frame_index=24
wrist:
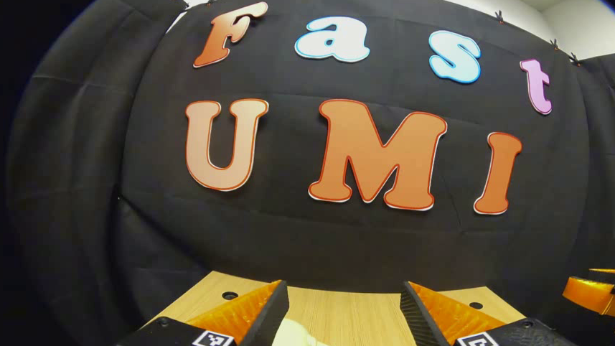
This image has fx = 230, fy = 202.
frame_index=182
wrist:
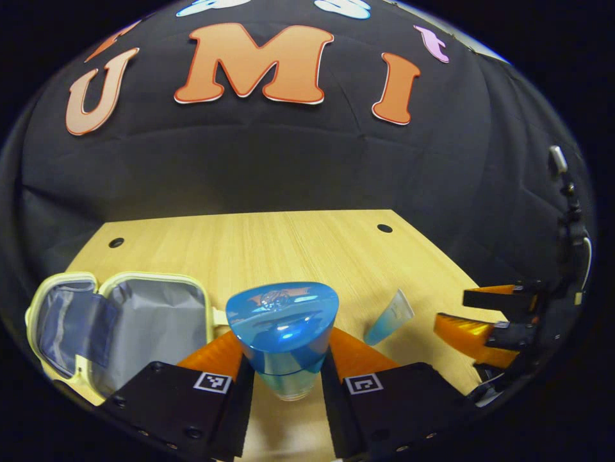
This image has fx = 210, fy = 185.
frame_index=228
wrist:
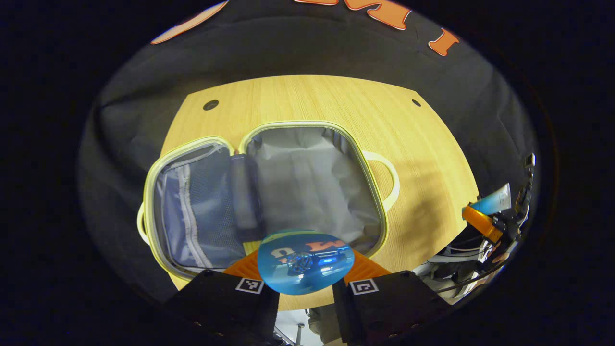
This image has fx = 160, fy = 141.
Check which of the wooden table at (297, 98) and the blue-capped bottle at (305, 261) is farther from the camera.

the wooden table

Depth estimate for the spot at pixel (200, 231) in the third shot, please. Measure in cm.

~20.8 centimetres

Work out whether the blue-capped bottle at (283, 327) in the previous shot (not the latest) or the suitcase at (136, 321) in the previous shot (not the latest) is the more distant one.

the suitcase

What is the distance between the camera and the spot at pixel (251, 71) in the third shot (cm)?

~39.7 centimetres

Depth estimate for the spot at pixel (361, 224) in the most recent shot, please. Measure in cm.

~27.2 centimetres

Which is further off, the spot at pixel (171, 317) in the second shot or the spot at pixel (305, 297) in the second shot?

the spot at pixel (171, 317) in the second shot

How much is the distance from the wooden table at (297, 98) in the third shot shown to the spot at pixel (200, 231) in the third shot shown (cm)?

~46.4 centimetres

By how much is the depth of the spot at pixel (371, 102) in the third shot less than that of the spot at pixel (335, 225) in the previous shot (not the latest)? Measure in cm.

18.6 centimetres

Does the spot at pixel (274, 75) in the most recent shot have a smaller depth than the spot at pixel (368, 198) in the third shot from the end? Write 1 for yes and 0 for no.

1

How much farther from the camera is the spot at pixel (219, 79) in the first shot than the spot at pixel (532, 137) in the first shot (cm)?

~22.3 centimetres

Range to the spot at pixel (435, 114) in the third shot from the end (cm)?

~54.5 centimetres

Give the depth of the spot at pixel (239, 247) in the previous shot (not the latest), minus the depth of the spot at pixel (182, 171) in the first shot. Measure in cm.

-21.9 centimetres

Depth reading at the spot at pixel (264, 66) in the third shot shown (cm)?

~38.8 centimetres

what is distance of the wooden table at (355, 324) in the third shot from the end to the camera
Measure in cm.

~53.5 centimetres

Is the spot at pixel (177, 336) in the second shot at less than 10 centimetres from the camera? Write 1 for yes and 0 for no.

0

